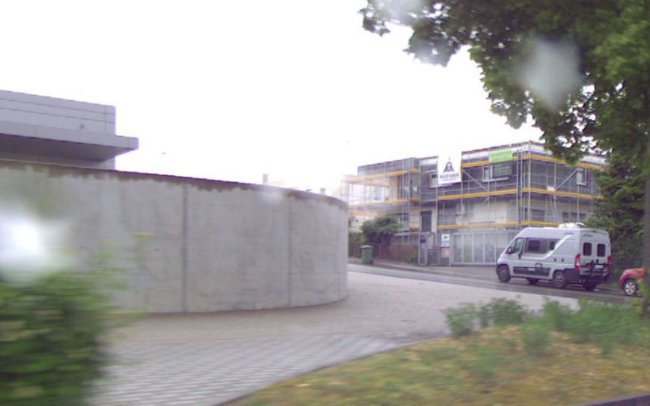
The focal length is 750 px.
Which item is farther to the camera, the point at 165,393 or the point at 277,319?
the point at 277,319

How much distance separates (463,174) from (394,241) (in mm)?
7396

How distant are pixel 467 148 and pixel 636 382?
4690 centimetres

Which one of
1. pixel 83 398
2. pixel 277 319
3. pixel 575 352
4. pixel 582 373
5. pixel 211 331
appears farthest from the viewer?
pixel 277 319

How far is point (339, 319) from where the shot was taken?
40.0ft

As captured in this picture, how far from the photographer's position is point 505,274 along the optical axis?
33129 mm

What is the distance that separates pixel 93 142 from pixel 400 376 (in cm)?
3155

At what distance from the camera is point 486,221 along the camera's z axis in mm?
48840

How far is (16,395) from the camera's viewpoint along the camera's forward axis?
543cm

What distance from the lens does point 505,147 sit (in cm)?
4784

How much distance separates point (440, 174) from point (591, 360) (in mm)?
46890

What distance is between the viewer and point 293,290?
16040 millimetres

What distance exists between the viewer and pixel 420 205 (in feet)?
184

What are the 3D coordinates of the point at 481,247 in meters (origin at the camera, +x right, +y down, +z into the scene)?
(10.35, 2.81, 48.92)

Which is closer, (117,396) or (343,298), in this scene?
(117,396)

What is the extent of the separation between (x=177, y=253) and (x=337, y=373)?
940cm

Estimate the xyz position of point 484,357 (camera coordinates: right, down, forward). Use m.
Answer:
(1.22, 1.13, 5.59)

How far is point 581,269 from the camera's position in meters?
29.4

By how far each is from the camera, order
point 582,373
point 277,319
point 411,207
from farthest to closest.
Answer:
point 411,207 → point 277,319 → point 582,373

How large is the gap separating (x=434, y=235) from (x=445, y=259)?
8.12 m

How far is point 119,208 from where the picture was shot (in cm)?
1371

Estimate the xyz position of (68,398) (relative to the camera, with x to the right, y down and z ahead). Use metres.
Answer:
(-1.81, 1.34, 5.46)
